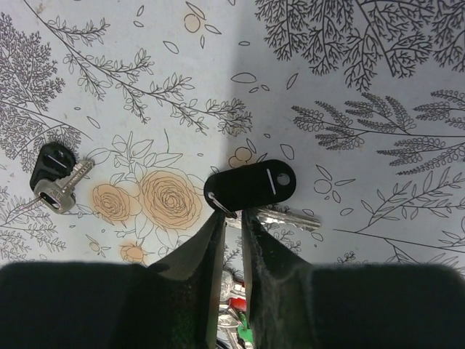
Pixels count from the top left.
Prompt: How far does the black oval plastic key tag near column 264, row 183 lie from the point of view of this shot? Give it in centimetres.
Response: 13.9 centimetres

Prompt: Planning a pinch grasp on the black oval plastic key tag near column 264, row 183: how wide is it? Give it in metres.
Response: 0.021 metres

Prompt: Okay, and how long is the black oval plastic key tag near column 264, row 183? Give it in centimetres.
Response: 4.8 centimetres

